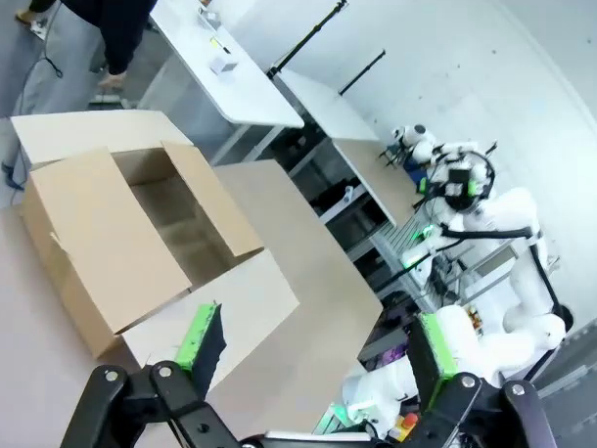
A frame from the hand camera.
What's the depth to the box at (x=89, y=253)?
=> Looks like 0.385 metres.
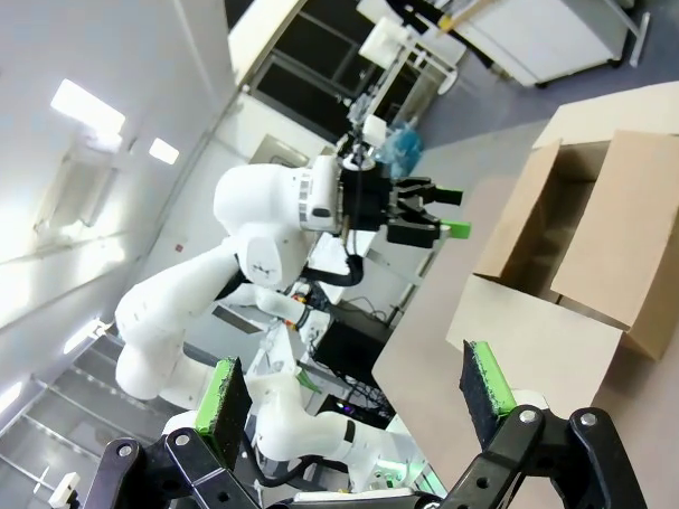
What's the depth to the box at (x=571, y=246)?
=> Looks like 0.448 metres.
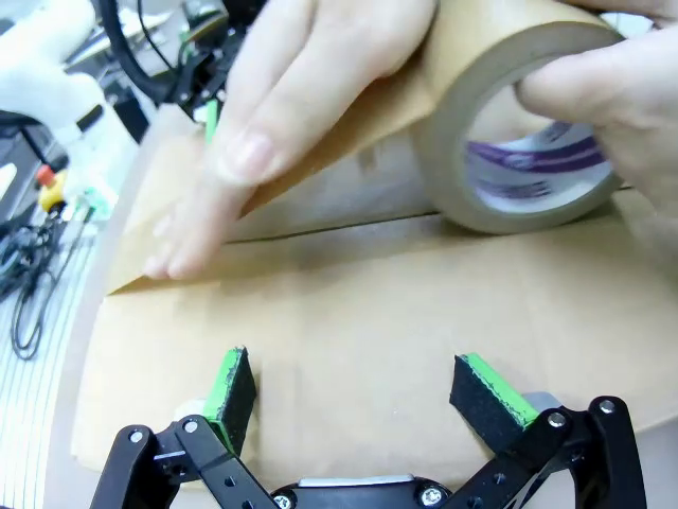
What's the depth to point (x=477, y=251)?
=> Looks like 0.172 metres.
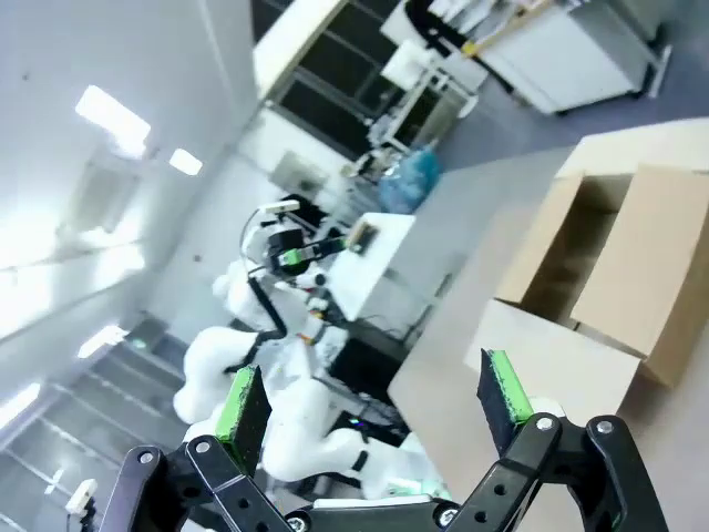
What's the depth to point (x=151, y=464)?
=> Looks like 0.086 metres.
